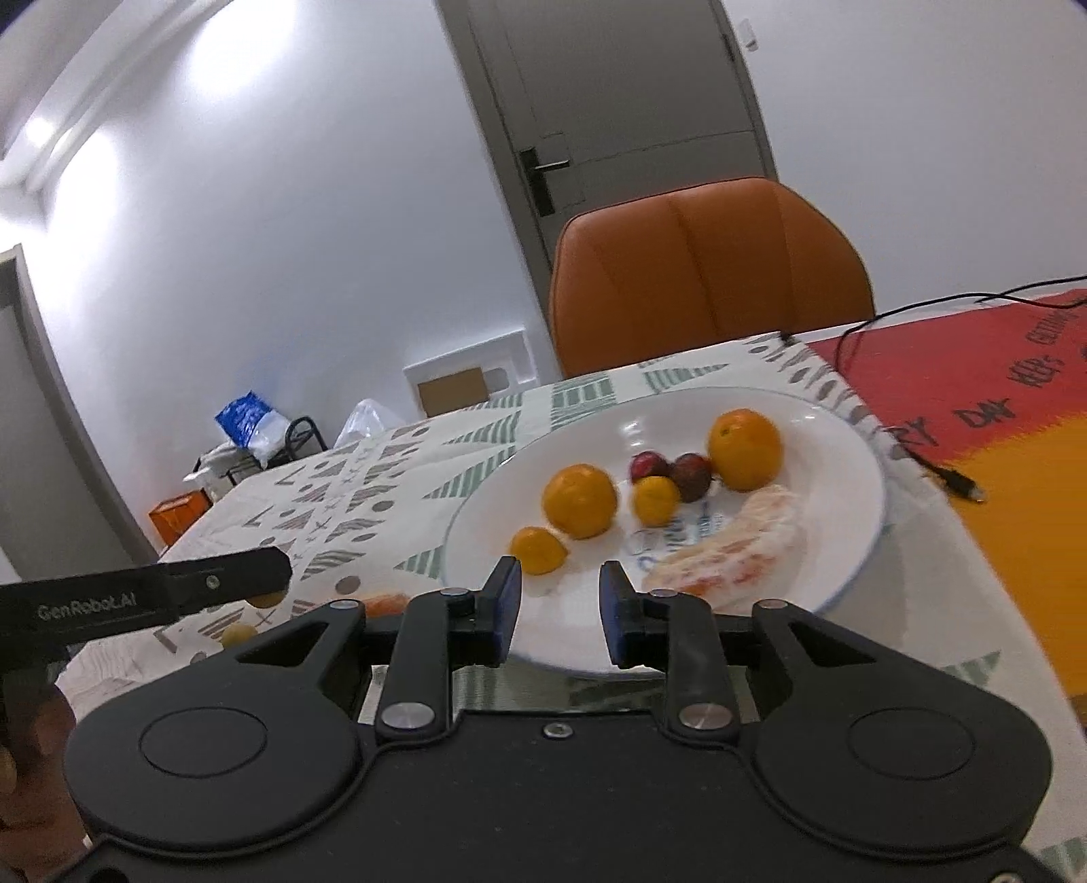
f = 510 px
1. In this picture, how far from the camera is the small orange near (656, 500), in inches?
The camera is 9.8 inches from the small orange near (656, 500).
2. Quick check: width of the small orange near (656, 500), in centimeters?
That'd be about 2.5 centimeters.
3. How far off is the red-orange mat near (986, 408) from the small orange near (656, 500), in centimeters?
It comes to 24.7 centimeters.
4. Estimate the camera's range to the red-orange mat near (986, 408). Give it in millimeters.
252 millimeters, roughly.
